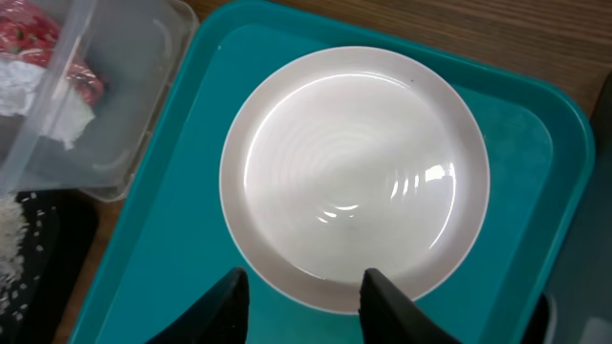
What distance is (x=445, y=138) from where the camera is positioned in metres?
0.219

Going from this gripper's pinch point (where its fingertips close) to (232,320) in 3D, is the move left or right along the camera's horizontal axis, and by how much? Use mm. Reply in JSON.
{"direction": "left", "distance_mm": 18}

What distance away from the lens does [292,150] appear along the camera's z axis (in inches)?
9.79

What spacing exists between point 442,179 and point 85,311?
0.309 metres

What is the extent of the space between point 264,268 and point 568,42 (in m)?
0.271

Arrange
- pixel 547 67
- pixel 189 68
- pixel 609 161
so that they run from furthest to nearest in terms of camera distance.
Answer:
pixel 189 68 > pixel 547 67 > pixel 609 161

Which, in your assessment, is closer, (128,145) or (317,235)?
(317,235)

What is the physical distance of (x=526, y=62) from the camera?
22.4 centimetres

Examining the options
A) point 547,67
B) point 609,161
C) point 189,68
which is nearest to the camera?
point 609,161

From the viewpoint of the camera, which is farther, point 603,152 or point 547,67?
point 547,67

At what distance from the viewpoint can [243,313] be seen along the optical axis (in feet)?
0.297

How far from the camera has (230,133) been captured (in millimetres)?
239

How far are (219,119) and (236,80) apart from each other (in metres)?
0.037

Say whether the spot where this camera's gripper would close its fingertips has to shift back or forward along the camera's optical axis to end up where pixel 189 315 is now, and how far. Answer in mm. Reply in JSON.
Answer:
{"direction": "back", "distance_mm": 31}

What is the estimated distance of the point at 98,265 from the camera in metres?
0.280

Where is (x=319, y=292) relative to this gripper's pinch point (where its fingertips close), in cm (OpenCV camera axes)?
(1.2, 5.1, 12.3)

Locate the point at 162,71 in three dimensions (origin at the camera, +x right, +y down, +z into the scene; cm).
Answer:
(-12.9, -9.1, 28.2)

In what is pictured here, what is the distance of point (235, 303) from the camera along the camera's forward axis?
3.16 inches

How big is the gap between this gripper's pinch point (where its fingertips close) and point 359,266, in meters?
0.143

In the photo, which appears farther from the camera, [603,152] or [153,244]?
[153,244]

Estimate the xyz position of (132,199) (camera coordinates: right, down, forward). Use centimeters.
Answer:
(-14.7, 2.5, 26.5)

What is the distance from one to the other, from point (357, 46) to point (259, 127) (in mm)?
101

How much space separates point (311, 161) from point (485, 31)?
0.541ft

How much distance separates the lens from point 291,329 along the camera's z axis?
0.240 metres

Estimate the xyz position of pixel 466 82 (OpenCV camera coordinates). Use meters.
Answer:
(0.119, -0.064, 0.226)

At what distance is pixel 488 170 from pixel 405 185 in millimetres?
54

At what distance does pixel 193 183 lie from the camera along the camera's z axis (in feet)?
0.882
